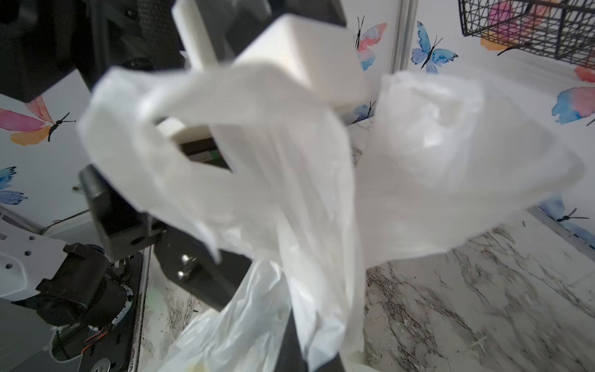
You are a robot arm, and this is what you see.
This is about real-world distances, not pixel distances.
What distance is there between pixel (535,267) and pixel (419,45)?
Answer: 501 mm
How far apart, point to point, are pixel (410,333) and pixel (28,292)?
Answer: 492 mm
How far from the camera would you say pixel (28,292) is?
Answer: 284 mm
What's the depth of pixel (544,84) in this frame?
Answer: 366 mm
